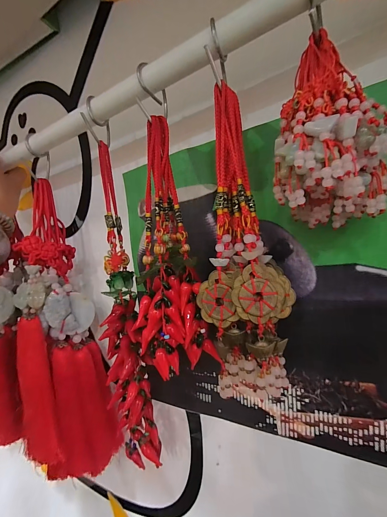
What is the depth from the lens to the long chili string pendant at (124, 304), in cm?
24.0
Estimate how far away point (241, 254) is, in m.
0.160
